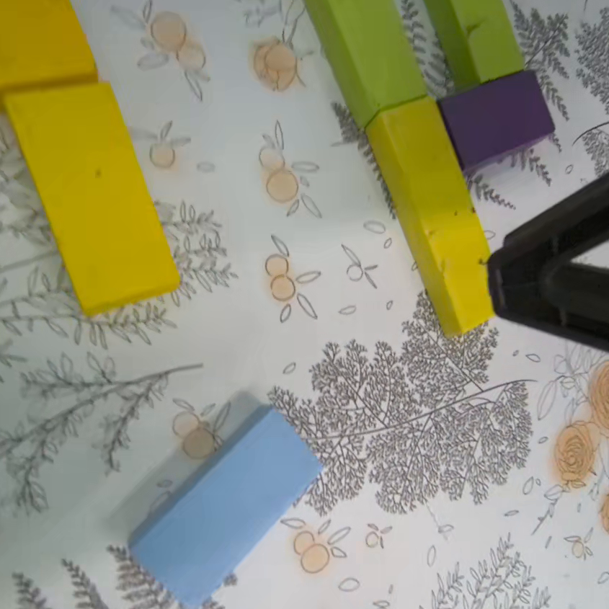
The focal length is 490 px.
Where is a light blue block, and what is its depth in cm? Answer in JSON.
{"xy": [232, 501], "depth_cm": 15.8}
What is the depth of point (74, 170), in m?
0.14
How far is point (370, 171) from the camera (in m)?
0.20
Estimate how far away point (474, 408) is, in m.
0.22
